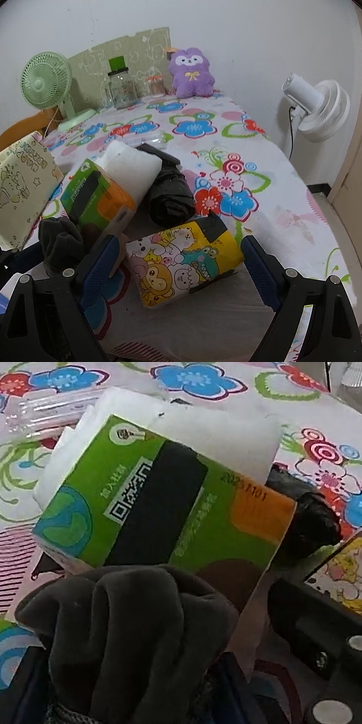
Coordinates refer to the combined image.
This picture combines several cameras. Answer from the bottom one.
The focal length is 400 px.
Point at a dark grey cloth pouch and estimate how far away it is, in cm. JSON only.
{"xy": [123, 640], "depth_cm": 9.2}
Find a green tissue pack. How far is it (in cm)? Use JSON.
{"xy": [147, 504], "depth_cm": 12.4}
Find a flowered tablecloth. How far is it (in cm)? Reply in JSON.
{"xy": [187, 375], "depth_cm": 32.1}
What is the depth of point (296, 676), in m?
0.130
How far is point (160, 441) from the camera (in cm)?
13.0
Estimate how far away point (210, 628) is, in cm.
9.4
